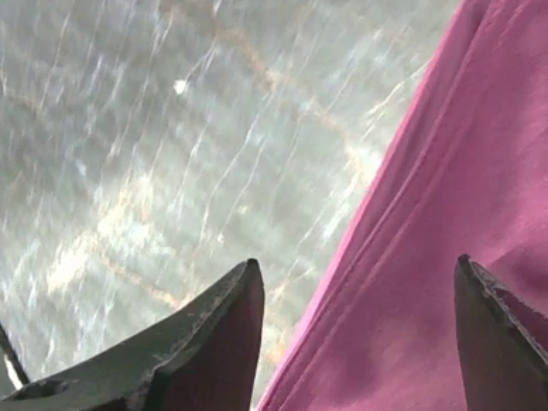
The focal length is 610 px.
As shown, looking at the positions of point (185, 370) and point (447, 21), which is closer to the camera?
point (185, 370)

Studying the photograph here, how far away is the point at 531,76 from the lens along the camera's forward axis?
0.473ft

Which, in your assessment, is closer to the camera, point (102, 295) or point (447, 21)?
point (447, 21)

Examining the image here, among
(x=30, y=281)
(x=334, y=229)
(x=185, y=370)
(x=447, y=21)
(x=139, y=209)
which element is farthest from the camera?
(x=30, y=281)

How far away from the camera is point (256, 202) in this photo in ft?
0.707

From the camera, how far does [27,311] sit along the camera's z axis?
0.300m

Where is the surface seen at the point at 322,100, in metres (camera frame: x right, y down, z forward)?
(0.016, -0.034, 0.197)

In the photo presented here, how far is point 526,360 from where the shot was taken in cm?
8.1

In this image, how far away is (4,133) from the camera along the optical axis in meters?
0.300

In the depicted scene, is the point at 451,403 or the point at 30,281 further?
the point at 30,281

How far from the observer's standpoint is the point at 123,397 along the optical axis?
0.072 m

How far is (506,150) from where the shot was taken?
15.1 centimetres

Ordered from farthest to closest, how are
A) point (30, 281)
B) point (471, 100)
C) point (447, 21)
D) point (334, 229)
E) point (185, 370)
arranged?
point (30, 281)
point (334, 229)
point (447, 21)
point (471, 100)
point (185, 370)

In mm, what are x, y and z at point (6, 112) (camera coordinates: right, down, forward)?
(-120, -43, 298)

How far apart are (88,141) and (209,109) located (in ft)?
0.222

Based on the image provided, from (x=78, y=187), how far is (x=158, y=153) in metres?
0.050

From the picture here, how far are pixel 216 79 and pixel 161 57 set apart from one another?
28 millimetres

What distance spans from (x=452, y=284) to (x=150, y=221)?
0.128 metres

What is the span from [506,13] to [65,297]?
0.723ft

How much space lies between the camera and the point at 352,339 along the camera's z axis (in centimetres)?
17.4

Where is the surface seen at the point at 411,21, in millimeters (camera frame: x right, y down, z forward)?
(41, -54, 176)

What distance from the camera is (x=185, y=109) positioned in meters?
0.232
